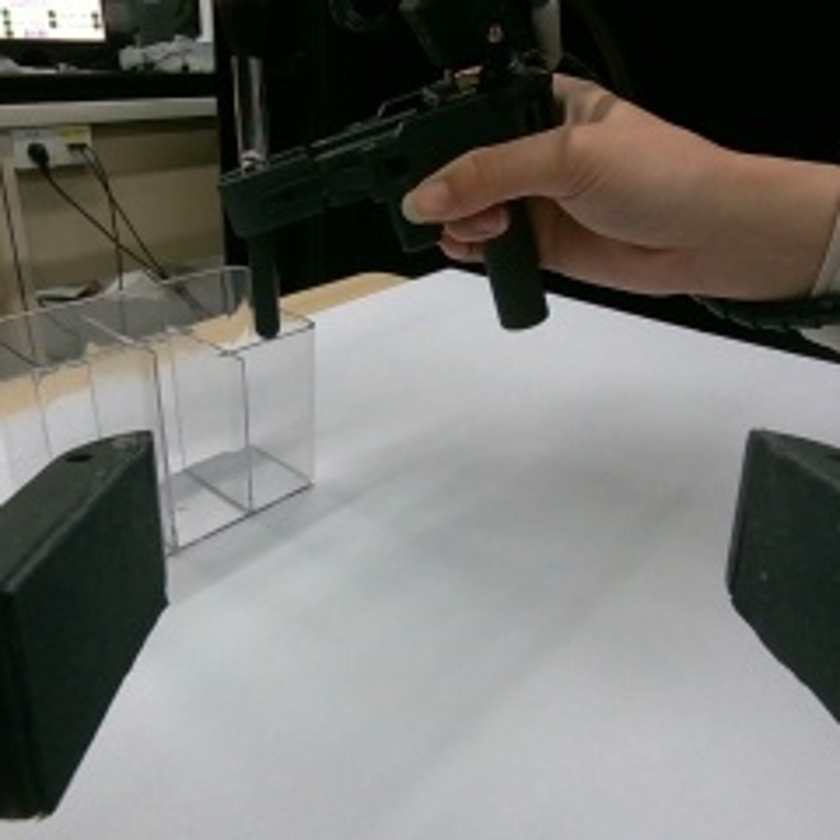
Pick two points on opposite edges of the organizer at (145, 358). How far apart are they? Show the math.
Actual size ≈ 13.2 cm
Opposite edges: (7, 454), (312, 377)
Size in pixels = sqrt((312 - 7)^2 + (454 - 377)^2) = 315 px
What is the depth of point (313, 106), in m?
1.488
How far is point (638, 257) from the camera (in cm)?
31.8
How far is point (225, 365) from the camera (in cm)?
31.3
